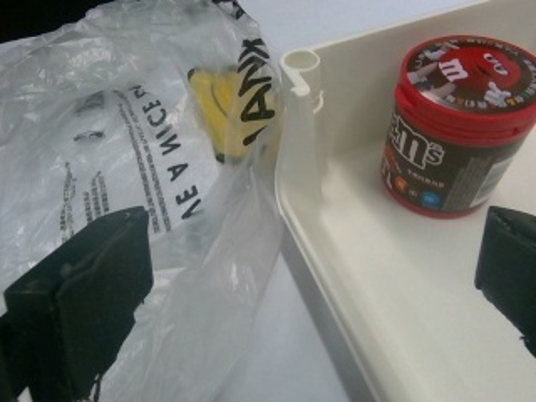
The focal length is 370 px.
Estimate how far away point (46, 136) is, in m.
0.254
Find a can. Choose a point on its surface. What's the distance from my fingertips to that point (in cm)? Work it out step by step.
Where the fingertips would meet: pixel (311, 221), depth ≈ 11.2 cm
Can: pixel (474, 86), depth ≈ 15.6 cm
Ahead = object depth - fingertip depth = 15.6 - 11.2 = 4.4 cm
Right of the fingertips ≈ 7.4 cm
Down from the fingertips ≈ -5.6 cm
Distance = √(ahead² + right² + down²) = √(4.4² + 7.4² + (-5.6)²) = 10.3 cm
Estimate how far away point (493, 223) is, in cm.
8.3
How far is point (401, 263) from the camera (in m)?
0.190
